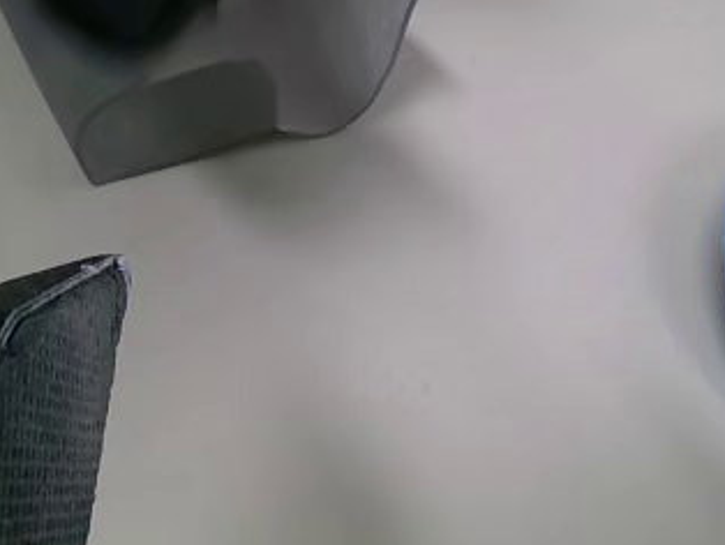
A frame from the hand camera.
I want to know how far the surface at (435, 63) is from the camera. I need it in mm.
302 millimetres

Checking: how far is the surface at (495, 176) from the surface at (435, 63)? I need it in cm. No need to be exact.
6 centimetres

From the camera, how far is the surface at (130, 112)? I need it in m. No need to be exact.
0.23 metres

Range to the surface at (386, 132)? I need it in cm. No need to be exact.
27 centimetres

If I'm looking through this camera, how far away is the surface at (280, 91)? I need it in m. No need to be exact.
0.27 metres

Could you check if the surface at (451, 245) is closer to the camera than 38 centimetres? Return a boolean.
true

